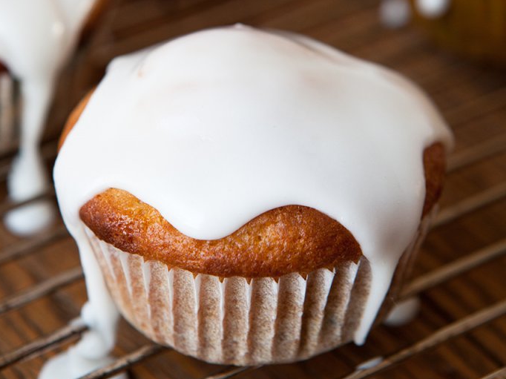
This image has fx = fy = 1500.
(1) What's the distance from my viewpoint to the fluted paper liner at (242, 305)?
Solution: approx. 0.281 metres
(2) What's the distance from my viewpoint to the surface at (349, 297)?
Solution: approx. 0.284 metres
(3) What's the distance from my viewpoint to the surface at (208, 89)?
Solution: approx. 0.281 metres
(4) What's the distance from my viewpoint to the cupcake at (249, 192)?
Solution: approx. 0.270 metres
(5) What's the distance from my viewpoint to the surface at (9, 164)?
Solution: approx. 0.361 metres
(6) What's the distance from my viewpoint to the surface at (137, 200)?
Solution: approx. 0.277 metres
